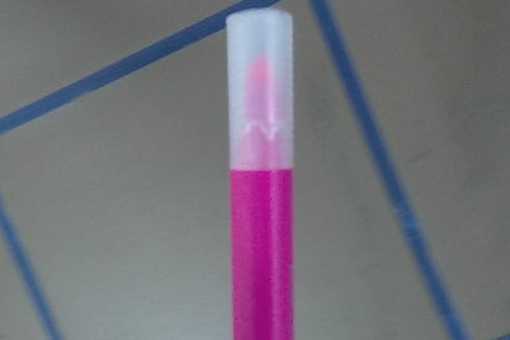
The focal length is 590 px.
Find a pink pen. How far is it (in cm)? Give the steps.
Location: (259, 34)
Opposite edges: (233, 273), (291, 272)
Size in pixels = sqrt((291 - 233)^2 + (273 - 272)^2) = 58 px
Physical size: about 1.4 cm
Distance from the camera = focal length * physical size / size in pixels = 590 * 1.4 / 58 = 14.2 cm
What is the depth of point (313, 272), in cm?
36.1
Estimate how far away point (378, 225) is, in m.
0.35
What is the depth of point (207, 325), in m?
0.38
